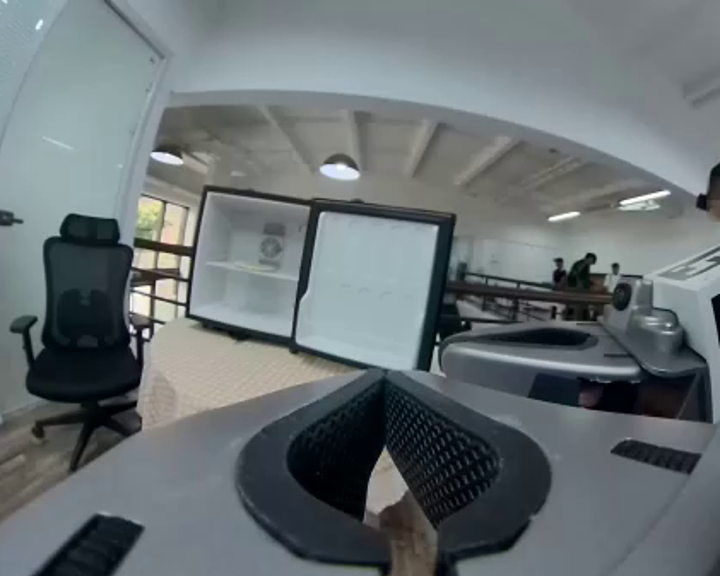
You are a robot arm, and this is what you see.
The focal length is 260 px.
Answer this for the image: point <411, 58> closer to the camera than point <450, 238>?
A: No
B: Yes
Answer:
A
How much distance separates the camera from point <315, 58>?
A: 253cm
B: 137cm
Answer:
B
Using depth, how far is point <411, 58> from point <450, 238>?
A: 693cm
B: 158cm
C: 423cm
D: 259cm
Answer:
B
